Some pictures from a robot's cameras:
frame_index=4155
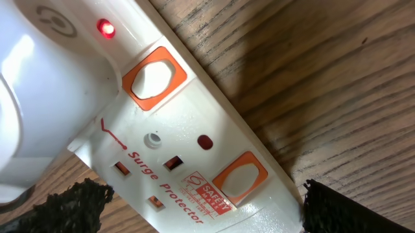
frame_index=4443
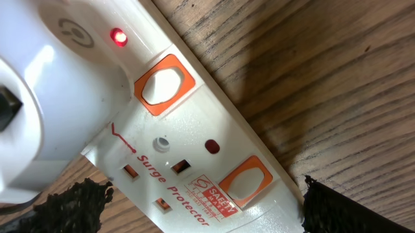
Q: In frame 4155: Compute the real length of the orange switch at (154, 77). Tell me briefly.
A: Tip to tip, the orange switch at (154, 77) measures about 0.8 inches.
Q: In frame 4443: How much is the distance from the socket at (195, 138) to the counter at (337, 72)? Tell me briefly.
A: The distance from the socket at (195, 138) to the counter at (337, 72) is 2.7 inches.
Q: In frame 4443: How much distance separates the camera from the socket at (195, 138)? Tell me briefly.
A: In camera coordinates, the socket at (195, 138) has a depth of 3.4 inches.
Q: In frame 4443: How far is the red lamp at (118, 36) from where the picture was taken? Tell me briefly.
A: The range from the camera to the red lamp at (118, 36) is 3.0 inches.
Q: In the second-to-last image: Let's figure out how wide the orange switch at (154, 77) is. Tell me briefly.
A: For the orange switch at (154, 77), the width is 0.6 inches.
